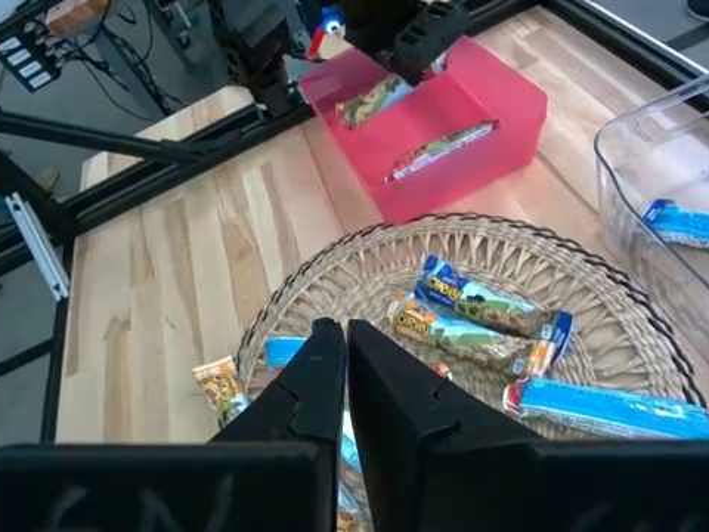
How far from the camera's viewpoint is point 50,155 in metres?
2.53

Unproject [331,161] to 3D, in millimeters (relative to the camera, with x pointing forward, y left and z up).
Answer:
(597, 30, 130)

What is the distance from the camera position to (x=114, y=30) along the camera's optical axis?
146.1 cm

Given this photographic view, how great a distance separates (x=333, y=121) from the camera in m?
0.64

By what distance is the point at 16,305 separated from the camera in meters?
1.95

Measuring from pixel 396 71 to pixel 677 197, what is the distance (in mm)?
264

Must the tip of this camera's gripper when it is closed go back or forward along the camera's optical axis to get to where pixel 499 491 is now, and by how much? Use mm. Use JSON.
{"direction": "back", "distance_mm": 65}

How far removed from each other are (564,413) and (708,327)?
0.13 meters

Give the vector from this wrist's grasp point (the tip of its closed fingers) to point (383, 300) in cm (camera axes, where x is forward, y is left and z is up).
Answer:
(34.9, -2.6, -1.5)

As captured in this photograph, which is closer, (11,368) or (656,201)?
(656,201)

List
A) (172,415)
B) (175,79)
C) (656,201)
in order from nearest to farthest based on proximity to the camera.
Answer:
(656,201)
(172,415)
(175,79)

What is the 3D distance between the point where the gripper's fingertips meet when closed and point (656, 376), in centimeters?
33.3

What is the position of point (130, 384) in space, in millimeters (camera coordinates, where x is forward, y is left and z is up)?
(496, 242, -128)

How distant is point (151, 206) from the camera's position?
66.3 cm

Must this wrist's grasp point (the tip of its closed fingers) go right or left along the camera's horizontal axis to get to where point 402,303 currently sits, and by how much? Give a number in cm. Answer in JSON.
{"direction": "right", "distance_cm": 4.1}

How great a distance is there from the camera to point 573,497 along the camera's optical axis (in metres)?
0.04

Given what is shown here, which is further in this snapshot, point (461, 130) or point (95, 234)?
point (95, 234)

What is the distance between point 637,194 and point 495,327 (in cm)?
18.7

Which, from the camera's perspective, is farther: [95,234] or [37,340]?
[37,340]

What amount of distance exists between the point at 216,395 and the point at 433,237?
10.05 inches

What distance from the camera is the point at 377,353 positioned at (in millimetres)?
87

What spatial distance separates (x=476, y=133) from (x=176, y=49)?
2.64 meters

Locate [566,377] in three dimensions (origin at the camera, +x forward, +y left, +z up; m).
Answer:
(0.376, -0.157, -0.083)

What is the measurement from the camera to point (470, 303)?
0.41m

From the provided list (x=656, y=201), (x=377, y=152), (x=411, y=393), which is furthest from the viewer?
(x=377, y=152)

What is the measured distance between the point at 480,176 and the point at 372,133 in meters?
0.17

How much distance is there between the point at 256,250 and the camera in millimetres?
552
